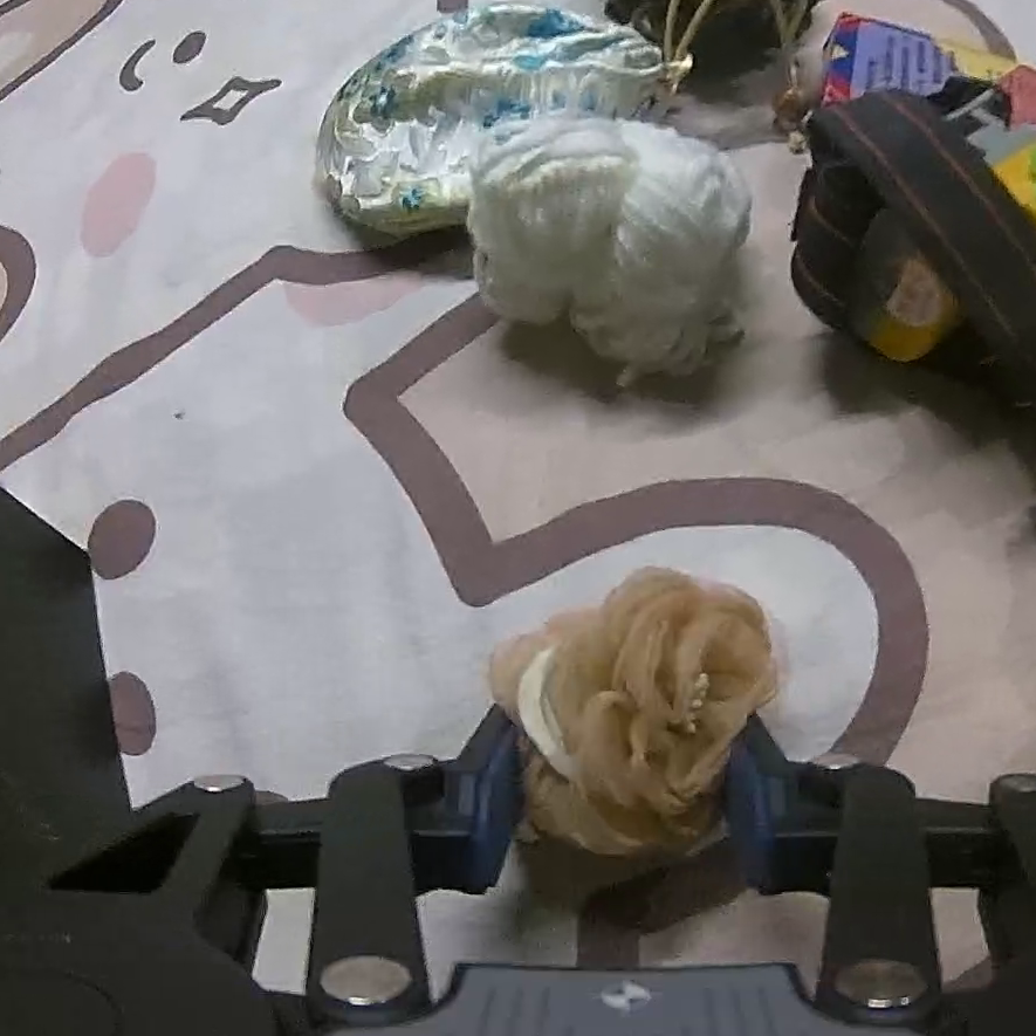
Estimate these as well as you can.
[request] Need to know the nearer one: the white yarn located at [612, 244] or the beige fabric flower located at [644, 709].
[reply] The beige fabric flower
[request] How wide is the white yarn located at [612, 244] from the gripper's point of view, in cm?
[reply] 6.2 cm
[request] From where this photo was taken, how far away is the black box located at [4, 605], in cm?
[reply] 13.9 cm
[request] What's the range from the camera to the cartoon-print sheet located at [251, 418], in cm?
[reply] 20.2 cm
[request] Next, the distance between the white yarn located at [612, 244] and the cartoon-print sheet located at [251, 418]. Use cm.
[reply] 9.8 cm
